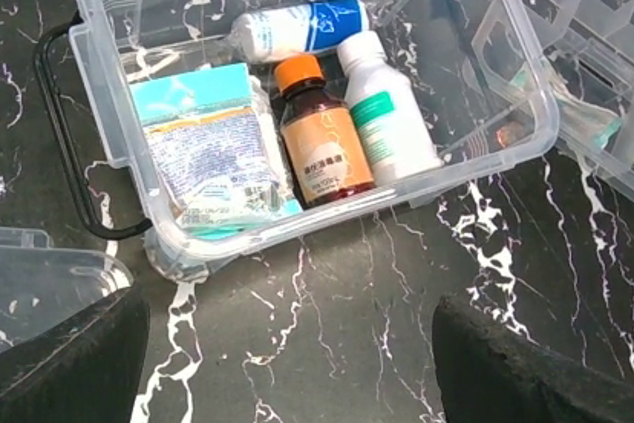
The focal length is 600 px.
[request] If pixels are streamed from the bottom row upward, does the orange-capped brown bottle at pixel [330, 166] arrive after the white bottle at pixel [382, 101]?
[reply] no
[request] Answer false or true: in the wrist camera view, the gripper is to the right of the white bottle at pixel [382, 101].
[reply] false
